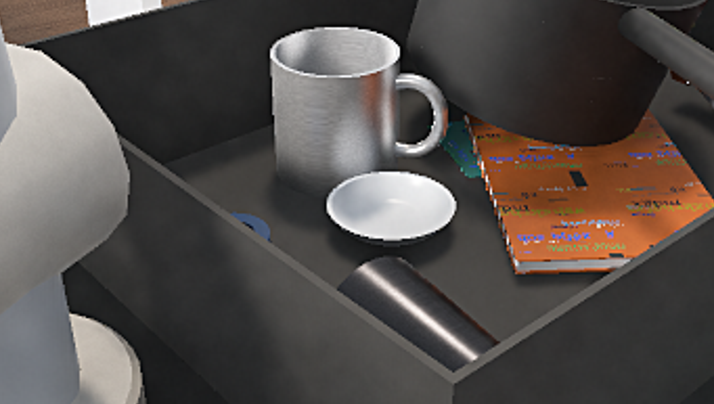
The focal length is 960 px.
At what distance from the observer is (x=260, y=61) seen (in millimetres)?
740

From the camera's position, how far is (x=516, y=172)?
2.222 ft

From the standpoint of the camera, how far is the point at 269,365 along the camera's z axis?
455mm

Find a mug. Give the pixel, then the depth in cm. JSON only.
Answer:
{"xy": [342, 109], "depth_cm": 64.0}

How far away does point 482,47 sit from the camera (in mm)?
658

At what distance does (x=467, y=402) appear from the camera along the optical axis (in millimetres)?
356

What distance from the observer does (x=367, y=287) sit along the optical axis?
1.555 ft

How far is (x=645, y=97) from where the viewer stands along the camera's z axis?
0.690 meters

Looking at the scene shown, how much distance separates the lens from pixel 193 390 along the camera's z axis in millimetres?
517

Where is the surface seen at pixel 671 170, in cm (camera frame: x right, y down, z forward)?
(22.3, -2.2, 67.9)

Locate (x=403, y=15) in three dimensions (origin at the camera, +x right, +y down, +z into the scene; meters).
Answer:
(0.040, -0.160, 0.822)

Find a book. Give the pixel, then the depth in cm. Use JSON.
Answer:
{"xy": [585, 197], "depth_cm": 64.8}

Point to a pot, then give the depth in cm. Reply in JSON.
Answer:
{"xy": [564, 36], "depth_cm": 62.9}
